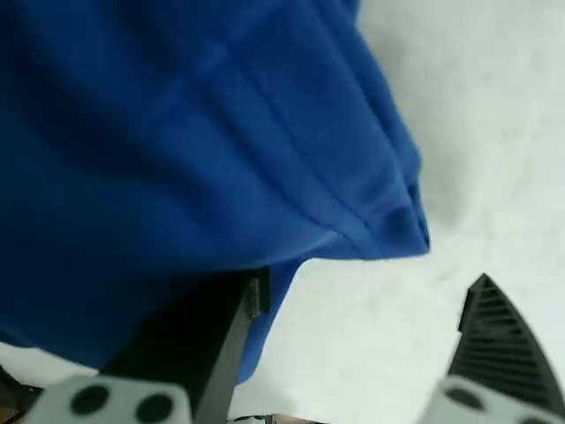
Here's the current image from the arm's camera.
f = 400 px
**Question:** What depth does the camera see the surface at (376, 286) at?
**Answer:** 142mm

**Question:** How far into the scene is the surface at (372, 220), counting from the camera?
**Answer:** 109mm

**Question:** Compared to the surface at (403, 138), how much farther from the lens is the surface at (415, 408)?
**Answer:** 128mm

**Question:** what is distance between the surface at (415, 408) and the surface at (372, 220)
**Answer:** 162mm

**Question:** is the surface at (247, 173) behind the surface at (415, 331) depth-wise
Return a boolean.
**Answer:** false

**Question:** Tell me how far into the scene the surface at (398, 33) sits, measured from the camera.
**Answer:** 80mm

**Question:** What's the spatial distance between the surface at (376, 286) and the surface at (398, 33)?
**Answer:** 88mm

